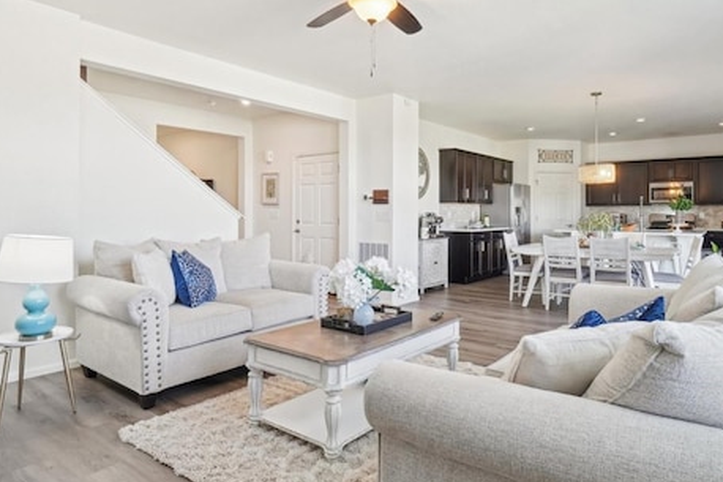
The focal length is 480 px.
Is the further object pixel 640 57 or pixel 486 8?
pixel 640 57

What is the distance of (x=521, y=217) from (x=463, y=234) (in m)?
2.30

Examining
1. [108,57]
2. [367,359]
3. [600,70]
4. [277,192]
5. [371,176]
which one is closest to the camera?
[367,359]

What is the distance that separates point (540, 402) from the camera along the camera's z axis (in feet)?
3.67

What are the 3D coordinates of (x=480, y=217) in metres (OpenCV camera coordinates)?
(2.26, -0.45, 8.98)

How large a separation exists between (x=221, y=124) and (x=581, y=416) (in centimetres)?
708

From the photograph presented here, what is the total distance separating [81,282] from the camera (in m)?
3.40

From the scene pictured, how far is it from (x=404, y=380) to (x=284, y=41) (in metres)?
3.59

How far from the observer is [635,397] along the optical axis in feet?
3.44

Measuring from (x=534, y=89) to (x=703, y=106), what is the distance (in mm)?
2712

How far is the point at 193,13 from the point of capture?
3587 millimetres

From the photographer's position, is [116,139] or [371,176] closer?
[116,139]

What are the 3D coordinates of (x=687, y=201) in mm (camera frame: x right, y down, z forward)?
(5507, -666, 7806)

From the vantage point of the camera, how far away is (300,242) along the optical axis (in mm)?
7258

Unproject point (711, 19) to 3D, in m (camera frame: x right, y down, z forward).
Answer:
(2.66, -1.68, 3.45)

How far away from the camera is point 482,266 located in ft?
26.0

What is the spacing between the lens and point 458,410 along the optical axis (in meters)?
1.17

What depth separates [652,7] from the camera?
324 cm

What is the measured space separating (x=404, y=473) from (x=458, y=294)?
5.43 metres

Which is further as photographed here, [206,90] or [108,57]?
[206,90]

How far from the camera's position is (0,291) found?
3476 mm

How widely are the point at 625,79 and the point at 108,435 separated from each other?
5541 mm

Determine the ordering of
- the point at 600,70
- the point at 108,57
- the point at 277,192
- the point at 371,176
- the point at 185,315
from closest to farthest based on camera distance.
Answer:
the point at 185,315, the point at 108,57, the point at 600,70, the point at 371,176, the point at 277,192
